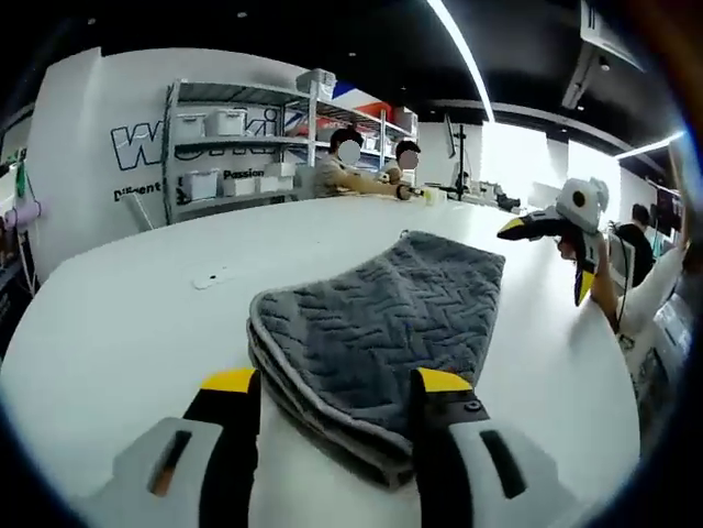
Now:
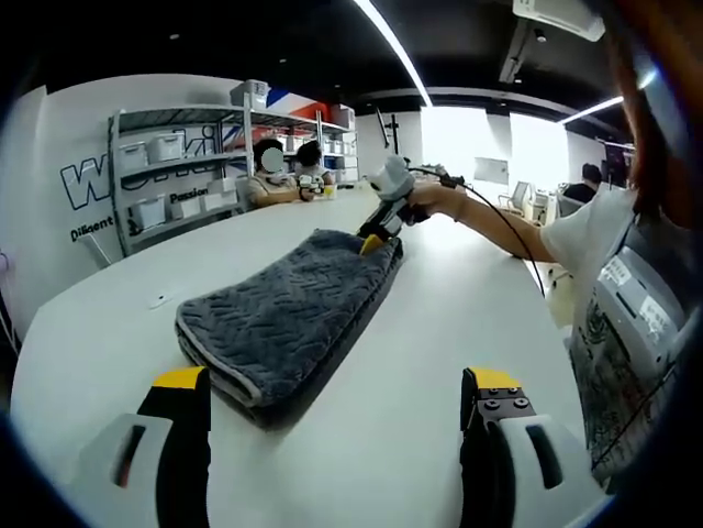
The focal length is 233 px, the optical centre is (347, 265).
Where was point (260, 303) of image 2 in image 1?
[369, 311]
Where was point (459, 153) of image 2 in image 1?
[517, 174]
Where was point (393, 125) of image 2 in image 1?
[461, 136]
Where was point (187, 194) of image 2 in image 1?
[242, 172]
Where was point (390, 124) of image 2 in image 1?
[458, 134]
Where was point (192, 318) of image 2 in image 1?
[275, 320]
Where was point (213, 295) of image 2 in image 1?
[302, 289]
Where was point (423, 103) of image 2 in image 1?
[486, 118]
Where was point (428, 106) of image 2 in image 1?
[491, 121]
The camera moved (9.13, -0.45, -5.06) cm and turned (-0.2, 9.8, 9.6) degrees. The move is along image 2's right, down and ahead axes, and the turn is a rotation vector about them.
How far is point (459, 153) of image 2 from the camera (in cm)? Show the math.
In image 1: (517, 174)
Lens distortion: too large to triangulate
Depth by eye ≈ 425.9 cm
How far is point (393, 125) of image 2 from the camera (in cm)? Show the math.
In image 1: (461, 136)
Lens distortion: too large to triangulate
Depth by eye ≈ 189.3 cm
